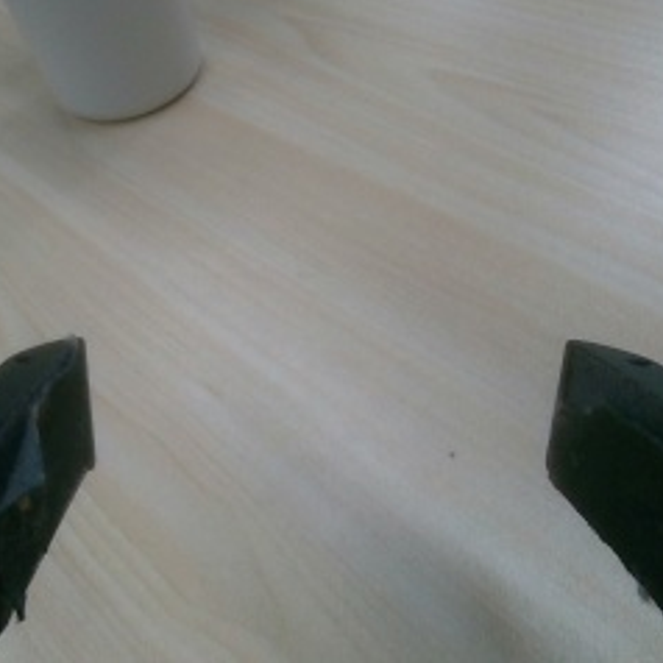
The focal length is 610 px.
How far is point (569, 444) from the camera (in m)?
0.09
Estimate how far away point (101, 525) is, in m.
0.15
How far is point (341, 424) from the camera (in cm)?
16.0
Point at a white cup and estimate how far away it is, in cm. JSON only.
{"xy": [115, 43], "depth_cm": 22.9}
